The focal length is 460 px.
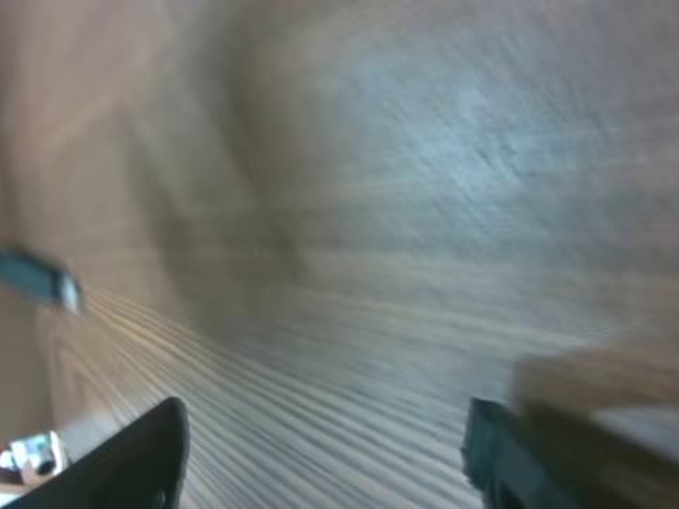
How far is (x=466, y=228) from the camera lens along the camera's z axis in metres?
0.101

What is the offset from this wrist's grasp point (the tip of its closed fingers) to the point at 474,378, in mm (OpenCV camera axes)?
(32, -6, 11)

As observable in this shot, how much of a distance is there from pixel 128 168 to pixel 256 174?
141 millimetres

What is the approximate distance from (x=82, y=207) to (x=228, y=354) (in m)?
0.237

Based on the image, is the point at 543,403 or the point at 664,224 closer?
the point at 664,224

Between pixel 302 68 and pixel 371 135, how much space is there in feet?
0.114

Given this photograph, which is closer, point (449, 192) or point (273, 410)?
point (449, 192)

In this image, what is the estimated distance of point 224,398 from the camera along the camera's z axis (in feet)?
0.698

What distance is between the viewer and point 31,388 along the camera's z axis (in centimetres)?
73.6

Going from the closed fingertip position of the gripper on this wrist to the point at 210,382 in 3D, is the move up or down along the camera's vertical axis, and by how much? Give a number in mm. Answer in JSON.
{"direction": "down", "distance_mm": 28}

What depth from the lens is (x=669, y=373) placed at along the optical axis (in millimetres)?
76

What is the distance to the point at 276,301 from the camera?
16.5 cm

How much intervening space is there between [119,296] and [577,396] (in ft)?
1.007

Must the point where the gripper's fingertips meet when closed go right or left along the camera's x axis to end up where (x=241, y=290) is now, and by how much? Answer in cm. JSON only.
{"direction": "left", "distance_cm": 3.8}

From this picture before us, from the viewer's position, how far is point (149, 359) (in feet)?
0.958

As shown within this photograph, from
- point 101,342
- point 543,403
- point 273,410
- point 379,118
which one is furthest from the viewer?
point 101,342

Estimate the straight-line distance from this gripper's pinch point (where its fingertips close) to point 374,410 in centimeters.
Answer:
4.3

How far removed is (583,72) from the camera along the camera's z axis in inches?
3.10

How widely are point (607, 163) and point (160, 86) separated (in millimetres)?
195

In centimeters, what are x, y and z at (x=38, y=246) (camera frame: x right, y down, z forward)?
(-37.6, -1.0, 56.5)

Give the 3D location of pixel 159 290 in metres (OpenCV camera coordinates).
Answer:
(-0.102, 0.020, 0.257)

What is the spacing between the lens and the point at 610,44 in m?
0.075

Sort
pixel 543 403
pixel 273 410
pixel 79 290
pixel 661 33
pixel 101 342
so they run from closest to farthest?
pixel 661 33
pixel 543 403
pixel 273 410
pixel 101 342
pixel 79 290

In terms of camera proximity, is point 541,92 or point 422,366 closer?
point 541,92

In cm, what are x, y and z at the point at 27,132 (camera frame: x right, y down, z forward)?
(-35.0, -13.7, 50.5)

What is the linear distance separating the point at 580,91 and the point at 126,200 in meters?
0.260

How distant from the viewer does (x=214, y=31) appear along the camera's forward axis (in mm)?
168
